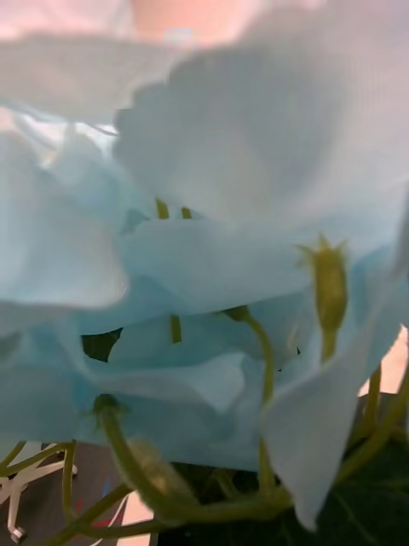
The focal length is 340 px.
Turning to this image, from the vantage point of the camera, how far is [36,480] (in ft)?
7.255

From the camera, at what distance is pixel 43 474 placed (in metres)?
2.091

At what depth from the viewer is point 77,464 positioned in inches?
83.83
